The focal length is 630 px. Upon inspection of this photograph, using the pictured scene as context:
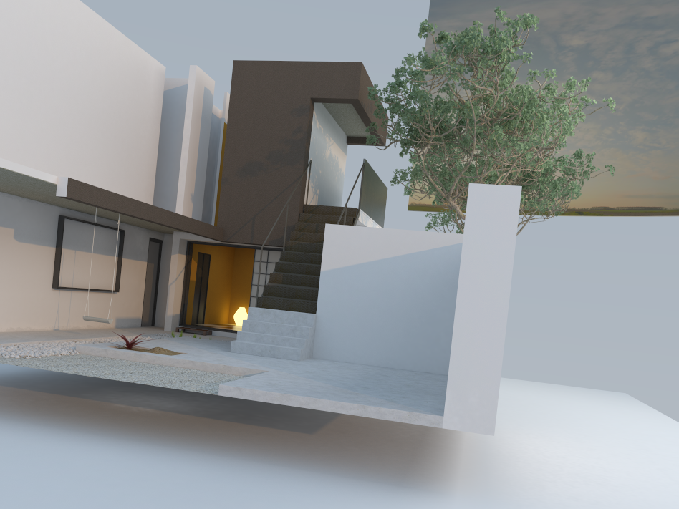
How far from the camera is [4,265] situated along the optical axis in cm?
993

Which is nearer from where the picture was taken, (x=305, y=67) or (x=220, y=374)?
(x=220, y=374)

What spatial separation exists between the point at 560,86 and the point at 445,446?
18.3 m

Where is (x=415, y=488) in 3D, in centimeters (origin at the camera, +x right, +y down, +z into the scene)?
(74, 229, 603)

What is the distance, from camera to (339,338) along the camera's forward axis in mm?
10360

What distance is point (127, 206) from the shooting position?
9714 millimetres

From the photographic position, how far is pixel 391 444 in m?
7.89

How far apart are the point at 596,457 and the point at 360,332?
3.95 metres

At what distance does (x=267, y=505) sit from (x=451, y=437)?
426 cm

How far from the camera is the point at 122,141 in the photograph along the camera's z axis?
12.9 metres

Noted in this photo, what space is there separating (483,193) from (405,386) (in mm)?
2980

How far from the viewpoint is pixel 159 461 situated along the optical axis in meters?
6.03

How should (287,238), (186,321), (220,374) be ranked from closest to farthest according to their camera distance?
(220,374) → (287,238) → (186,321)

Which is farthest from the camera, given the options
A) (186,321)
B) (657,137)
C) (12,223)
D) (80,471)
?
(657,137)

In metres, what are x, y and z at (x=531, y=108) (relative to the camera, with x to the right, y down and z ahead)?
(3.40, -2.57, 11.56)

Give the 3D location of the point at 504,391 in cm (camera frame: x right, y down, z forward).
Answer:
(395, 326, 1493)

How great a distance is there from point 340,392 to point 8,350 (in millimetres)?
4468

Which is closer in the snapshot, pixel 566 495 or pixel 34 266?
pixel 566 495

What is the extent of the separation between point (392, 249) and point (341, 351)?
6.15 feet

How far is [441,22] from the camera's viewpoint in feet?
83.0

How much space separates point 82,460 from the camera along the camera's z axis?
5.79 m

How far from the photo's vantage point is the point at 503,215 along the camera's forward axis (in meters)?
6.03
